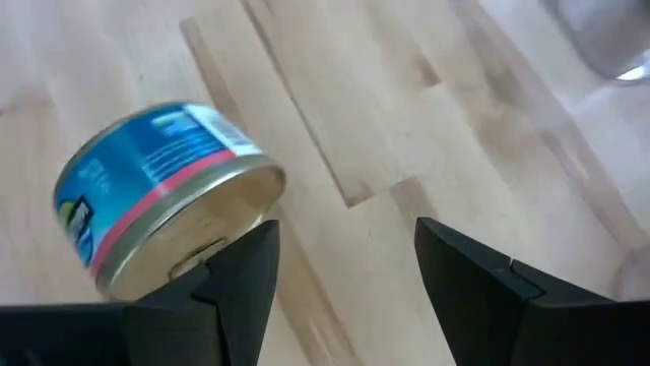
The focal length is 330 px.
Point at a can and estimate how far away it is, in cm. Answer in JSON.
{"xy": [170, 184], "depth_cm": 10.6}
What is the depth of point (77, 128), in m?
0.196
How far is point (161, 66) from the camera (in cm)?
20.5
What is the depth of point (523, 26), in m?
0.212
